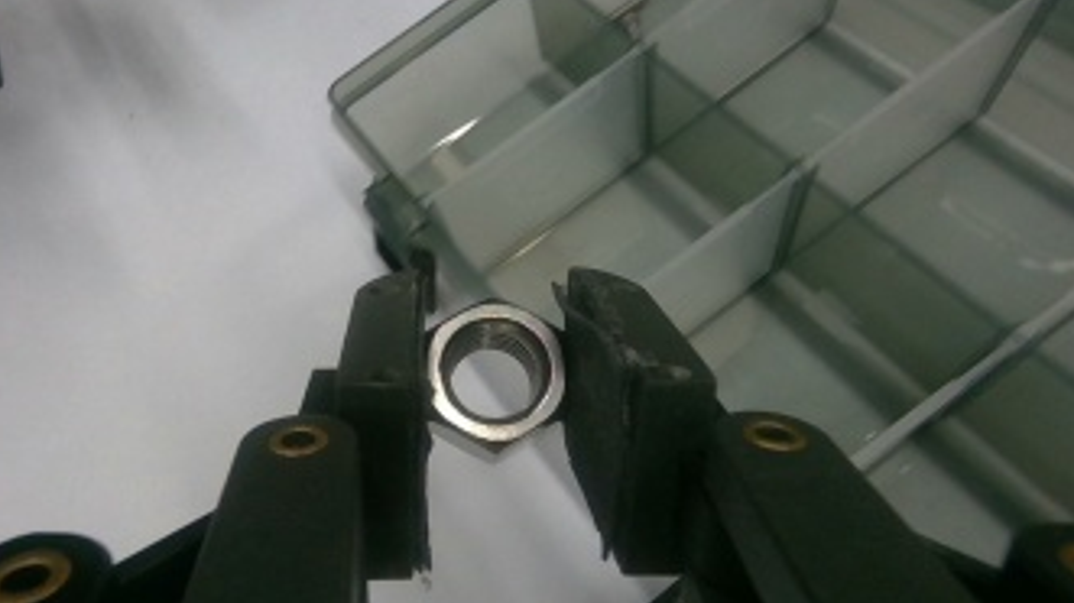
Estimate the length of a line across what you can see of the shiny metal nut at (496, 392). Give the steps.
Actual span ≈ 2.2 cm
Endpoints: (496, 303), (496, 452)
Apparent span = 452 - 303 = 149 px
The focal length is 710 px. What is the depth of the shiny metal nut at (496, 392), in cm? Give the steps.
Depth = focal length · actual span / apparent span = 710 · 2.2 / 149 = 10.5 cm
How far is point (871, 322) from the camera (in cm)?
15.7
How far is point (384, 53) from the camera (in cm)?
18.1
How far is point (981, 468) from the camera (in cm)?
14.6
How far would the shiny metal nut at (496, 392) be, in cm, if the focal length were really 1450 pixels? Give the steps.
Depth = focal length · actual span / apparent span = 1450 · 2.2 / 149 = 21.4 cm
